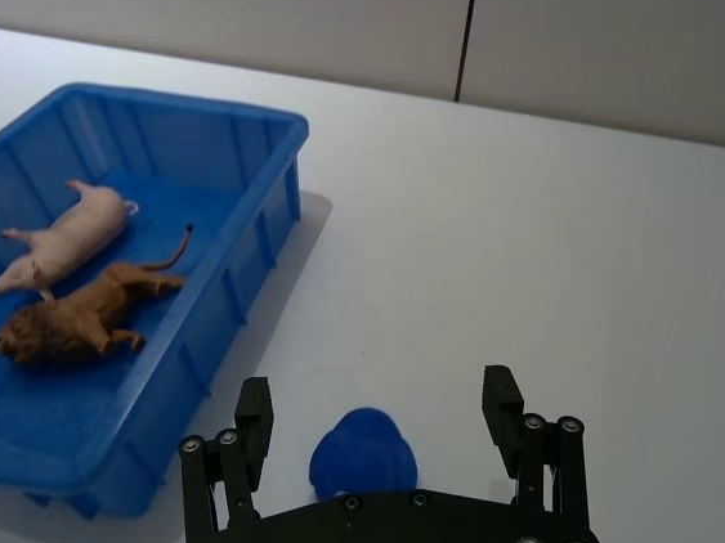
The small blue disc seen at (365, 456) is how far from the camera? Tell me briefly.
Answer: 20.7 centimetres from the camera.
Can you estimate how far the point at (303, 484) is from the small blue disc seen at (365, 456)? Tell me briefly.
Answer: Around 4.8 centimetres, point to point.
distance camera the point at (714, 322)
Tell me briefly.
Answer: Somewhere near 30.0 centimetres.
How far apart are the point at (558, 139) and the point at (222, 342) in real space, point to point? Tell me briefly.
Answer: Approximately 31.9 centimetres.
If I'm looking through this camera, how far away is the point at (241, 215)? Tell me briefly.
Answer: 25.5 centimetres from the camera.
How far off is the point at (558, 139) from whoever took this picture? Tell me briefly.
Answer: Close to 42.2 centimetres.
